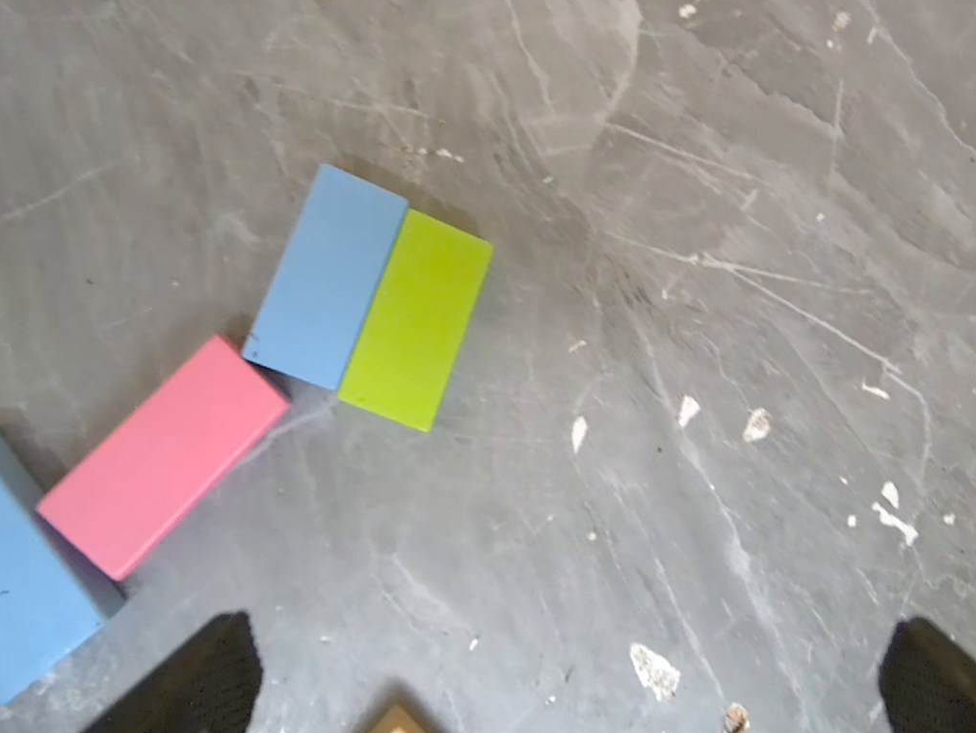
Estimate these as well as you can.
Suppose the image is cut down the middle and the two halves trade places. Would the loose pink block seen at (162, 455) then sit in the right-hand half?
yes

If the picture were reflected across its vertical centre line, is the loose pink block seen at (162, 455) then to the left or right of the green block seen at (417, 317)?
right

